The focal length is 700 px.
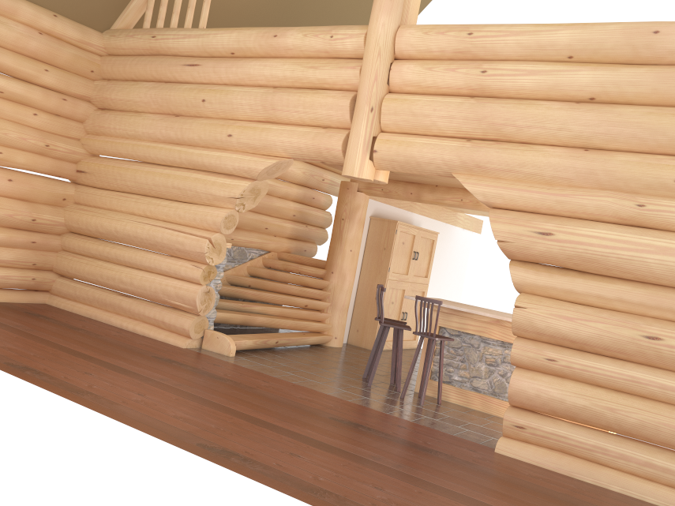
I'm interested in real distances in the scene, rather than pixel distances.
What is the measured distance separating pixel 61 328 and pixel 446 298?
377 inches

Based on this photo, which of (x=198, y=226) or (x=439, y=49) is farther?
(x=198, y=226)

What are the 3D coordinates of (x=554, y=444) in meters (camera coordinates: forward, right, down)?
(6.85, 2.13, 1.87)

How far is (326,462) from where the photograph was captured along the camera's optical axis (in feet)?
18.8

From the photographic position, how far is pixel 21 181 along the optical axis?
1052 cm

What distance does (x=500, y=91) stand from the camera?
7614 millimetres

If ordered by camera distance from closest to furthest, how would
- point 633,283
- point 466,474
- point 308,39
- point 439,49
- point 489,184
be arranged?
point 466,474
point 633,283
point 489,184
point 439,49
point 308,39

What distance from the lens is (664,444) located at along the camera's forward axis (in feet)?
20.9

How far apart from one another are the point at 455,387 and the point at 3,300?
6.76m

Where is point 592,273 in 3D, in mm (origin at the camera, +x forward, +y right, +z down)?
(7008, 2565, 206)

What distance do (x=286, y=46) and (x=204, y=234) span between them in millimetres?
2761

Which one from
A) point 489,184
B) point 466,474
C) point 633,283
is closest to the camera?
point 466,474

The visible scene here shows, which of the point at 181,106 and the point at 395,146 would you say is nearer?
the point at 395,146

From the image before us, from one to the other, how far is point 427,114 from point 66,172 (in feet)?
20.4

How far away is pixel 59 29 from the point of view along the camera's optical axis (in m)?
10.5

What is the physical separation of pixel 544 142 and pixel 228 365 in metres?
4.70

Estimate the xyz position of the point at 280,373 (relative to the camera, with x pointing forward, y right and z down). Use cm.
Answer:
(903, -73, 155)

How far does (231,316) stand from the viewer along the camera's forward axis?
1045 centimetres

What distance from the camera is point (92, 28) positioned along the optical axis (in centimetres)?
1105

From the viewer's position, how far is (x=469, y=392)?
9101mm

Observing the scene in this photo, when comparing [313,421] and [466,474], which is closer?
[466,474]

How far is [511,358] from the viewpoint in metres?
7.16

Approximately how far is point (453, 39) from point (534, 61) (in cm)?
96
